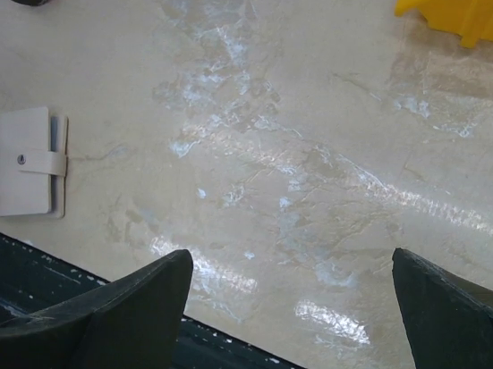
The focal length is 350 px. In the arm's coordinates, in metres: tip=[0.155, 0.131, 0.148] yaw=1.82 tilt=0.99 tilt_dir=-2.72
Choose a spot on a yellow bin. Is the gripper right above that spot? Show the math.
Yellow bin: at (488, 18)
Going straight down, the gripper lands at: (336, 253)
Offset right in the picture ~ 0.106 m
Offset up in the picture ~ 0.148 m
Picture right, in the arm's axes = (cos(yaw), sin(yaw)) = (cos(1.82), sin(1.82)) = (-0.247, 0.969)
Picture up, in the arm's axes = (-sin(yaw), cos(yaw)) = (-0.969, -0.247)
Move = offset right * picture right + offset up * picture up = 0.106 * (-0.247, 0.969) + 0.148 * (-0.969, -0.247) = (-0.170, 0.066) m
Goal = tip + move = (0.155, 0.131) + (-0.170, 0.066) = (-0.015, 0.197) m
Length of the move = sqrt((-0.170)**2 + 0.066**2) = 0.182 m
Lined up (within 0.02 m)? 0.182 >= 0.02, so no
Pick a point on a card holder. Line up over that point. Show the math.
Card holder: at (27, 161)
Going straight down, the gripper lands at: (336, 253)
Offset right in the picture ~ -0.291 m
Offset up in the picture ~ 0.088 m
Picture right, in the arm's axes = (cos(yaw), sin(yaw)) = (cos(1.82), sin(1.82)) = (-0.247, 0.969)
Picture up, in the arm's axes = (-sin(yaw), cos(yaw)) = (-0.969, -0.247)
Move = offset right * picture right + offset up * picture up = -0.291 * (-0.247, 0.969) + 0.088 * (-0.969, -0.247) = (-0.013, -0.304) m
Goal = tip + move = (0.155, 0.131) + (-0.013, -0.304) = (0.142, -0.173) m
Length of the move = sqrt((-0.013)**2 + (-0.304)**2) = 0.304 m
Lined up already (within 0.02 m)? 0.304 >= 0.02, so no
